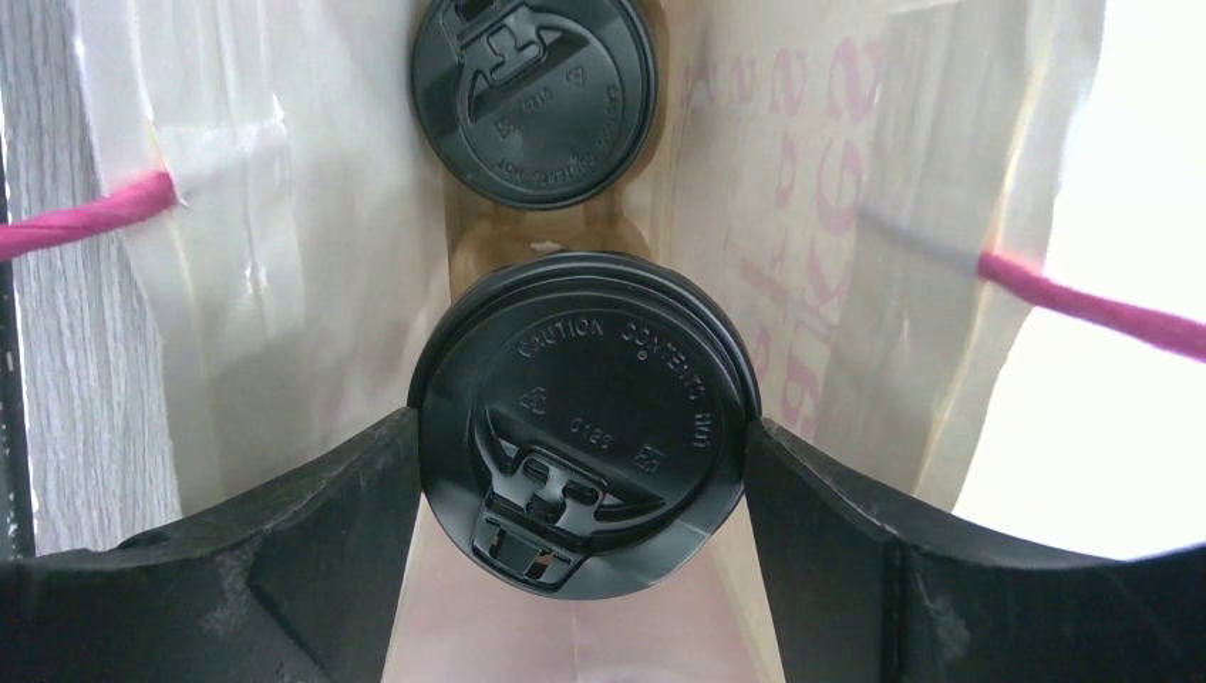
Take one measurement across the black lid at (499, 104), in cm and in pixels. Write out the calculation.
True span ≈ 8.2 cm
Opposite edges: (415, 104), (654, 104)
Span in the image = 654 - 415 = 239 px
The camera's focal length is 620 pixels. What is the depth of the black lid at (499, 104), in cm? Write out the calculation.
Depth = focal length · true span / span in the image = 620 · 8.2 / 239 = 21.3 cm
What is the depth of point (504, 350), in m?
0.138
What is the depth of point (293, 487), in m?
0.093
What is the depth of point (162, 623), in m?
0.056
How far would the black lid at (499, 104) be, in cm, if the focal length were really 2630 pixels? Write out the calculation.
Depth = focal length · true span / span in the image = 2630 · 8.2 / 239 = 90.2 cm
